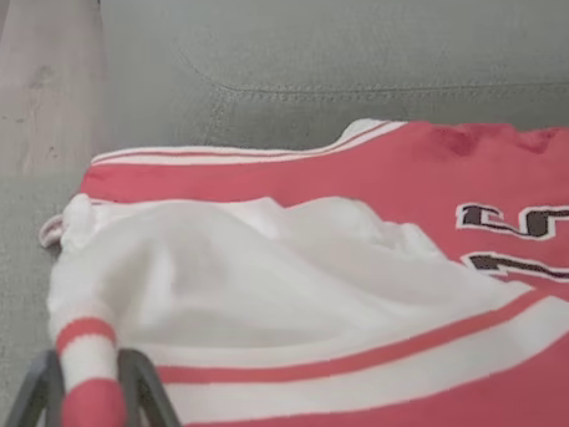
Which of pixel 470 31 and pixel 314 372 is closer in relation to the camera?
pixel 314 372

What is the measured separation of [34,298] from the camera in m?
0.19

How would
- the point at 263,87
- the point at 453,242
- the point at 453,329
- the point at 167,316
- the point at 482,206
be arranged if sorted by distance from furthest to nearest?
the point at 263,87, the point at 482,206, the point at 453,242, the point at 453,329, the point at 167,316

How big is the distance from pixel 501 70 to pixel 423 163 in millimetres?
261

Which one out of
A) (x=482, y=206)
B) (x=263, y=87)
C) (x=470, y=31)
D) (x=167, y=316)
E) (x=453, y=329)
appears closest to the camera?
(x=167, y=316)

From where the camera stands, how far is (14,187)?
0.27 metres

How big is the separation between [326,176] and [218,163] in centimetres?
4.5

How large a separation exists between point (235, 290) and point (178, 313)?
0.064 feet

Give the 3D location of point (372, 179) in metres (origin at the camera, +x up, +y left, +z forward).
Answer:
(0.013, -0.034, 0.280)

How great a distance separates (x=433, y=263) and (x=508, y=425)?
62mm

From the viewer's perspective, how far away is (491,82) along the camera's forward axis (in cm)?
52.5

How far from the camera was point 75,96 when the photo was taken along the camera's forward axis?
1259 mm

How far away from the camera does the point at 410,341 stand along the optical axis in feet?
0.51

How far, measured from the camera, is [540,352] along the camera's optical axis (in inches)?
6.50

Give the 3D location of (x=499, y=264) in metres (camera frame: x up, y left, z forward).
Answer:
(-0.018, -0.066, 0.221)

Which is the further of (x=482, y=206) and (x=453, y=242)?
(x=482, y=206)

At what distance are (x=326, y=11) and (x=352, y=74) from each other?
0.09m

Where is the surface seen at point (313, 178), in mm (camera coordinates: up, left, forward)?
(14, -10, 273)

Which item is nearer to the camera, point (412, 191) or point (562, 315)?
point (562, 315)

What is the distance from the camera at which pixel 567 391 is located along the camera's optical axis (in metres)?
0.15

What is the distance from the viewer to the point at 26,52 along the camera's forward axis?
1451 millimetres

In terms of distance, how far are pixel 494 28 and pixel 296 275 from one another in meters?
0.46

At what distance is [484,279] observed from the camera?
0.19 m
